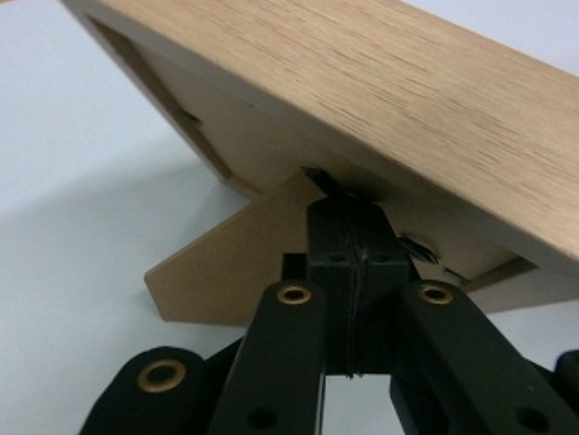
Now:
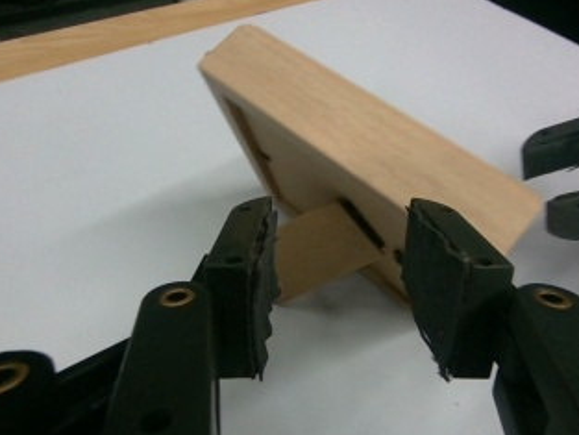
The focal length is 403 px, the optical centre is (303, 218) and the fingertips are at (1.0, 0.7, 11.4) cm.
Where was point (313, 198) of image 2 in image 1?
[272, 170]
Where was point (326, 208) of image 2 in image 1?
[291, 180]
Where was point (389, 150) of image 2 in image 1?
[391, 72]
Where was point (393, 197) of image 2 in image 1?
[405, 154]
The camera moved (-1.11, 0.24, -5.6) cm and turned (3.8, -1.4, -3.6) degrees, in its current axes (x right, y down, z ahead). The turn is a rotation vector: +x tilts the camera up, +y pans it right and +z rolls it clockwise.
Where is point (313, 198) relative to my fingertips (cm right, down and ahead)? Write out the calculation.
Match in image 1: (272, 170)
Lens distortion: small
Without the rotation = (272, 170) rotated by (-3.8, 1.4, 3.6) degrees = (284, 195)
Parallax in x = 284 − 313 = -29 px
Pixels from centre = 284 − 303 = -19 px
Depth = (focal length × move right − pixels from centre × move ahead) / parallax = (403 × (-1.11) − (-19) × (-5.6)) / (-29) = (-447.33 − 106.4) / (-29) = -553.73 / (-29) = 19.1 cm
Right of the camera = (x − centre x) × depth / focal length = (313 − 303) × 19.1 / 403 = 0.5 cm
Down from the camera = (y − centre y) × depth / focal length = (198 − 218) × 19.1 / 403 = -0.9 cm
Offset = (right, down, depth) − fingertips = (0.5, -0.9, 19.1) − (1.0, 0.7, 11.4) = (-0.5, -1.6, 7.7) cm
Between the fingers? no
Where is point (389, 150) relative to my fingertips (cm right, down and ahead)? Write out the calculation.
Match in image 1: (391, 72)
Lens distortion: small
Without the rotation = (391, 72) rotated by (-3.8, 1.4, 3.6) degrees = (407, 107)
Parallax in y = 107 − 150 = -43 px
Pixels from centre = 107 − 218 = -111 px
Depth = (focal length × move down − pixels from centre × move ahead) / parallax = (403 × 0.24 − (-111) × (-5.6)) / (-43) = (96.72 − 621.6) / (-43) = -524.88 / (-43) = 12.2 cm
Right of the camera = (x − centre x) × depth / focal length = (389 − 303) × 12.2 / 403 = 2.6 cm
Down from the camera = (y − centre y) × depth / focal length = (150 − 218) × 12.2 / 403 = -2.1 cm
Offset = (right, down, depth) − fingertips = (2.6, -2.1, 12.2) − (1.0, 0.7, 11.4) = (1.6, -2.8, 0.8) cm
Between the fingers? no
